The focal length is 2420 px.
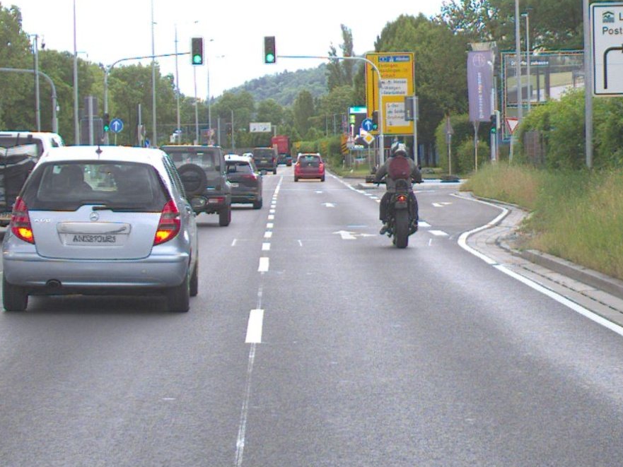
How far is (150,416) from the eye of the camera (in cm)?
1421

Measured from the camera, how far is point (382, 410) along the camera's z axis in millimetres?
14510

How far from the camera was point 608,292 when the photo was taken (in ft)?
85.8

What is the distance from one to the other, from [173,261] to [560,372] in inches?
226

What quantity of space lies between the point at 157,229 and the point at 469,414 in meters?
8.03

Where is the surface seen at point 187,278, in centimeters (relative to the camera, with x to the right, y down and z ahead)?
(-112, 40, 2199)

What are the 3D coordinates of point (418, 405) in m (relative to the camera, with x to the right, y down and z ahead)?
(0.65, 1.04, 14.71)

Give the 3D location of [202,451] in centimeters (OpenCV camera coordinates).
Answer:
(-57, 113, 1271)

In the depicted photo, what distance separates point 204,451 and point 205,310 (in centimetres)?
983

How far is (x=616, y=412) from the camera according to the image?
14395 millimetres

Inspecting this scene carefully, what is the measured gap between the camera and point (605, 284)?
90.6 ft

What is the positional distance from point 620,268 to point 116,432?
1564 cm

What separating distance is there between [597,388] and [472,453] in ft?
11.5

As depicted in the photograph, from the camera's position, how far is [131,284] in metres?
21.9

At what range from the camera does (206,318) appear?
22364mm

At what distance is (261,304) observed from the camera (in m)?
24.8

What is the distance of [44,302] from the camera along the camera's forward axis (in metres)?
22.3
